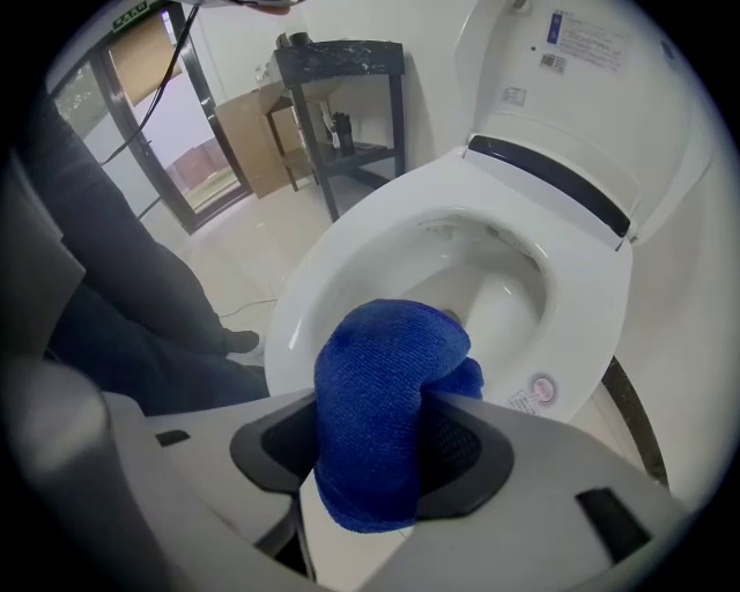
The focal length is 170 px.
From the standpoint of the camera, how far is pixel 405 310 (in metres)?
0.10

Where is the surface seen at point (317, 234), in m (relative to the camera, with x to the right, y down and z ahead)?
(-0.478, -0.544, 1.468)

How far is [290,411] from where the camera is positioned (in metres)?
0.07

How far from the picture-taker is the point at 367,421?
78 mm

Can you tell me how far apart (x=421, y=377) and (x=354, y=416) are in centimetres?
4.2

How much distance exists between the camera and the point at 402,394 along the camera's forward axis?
8.5cm

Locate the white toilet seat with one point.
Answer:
(334, 254)

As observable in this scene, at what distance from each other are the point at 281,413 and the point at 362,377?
43 mm

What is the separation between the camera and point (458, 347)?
0.10 m

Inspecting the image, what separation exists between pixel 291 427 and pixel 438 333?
0.09 metres

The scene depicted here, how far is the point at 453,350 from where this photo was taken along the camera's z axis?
99 mm

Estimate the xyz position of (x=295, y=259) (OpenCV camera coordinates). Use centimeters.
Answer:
(-62.1, -29.3, 135.0)

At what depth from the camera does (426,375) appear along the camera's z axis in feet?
0.30

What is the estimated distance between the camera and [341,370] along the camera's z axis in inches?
3.49
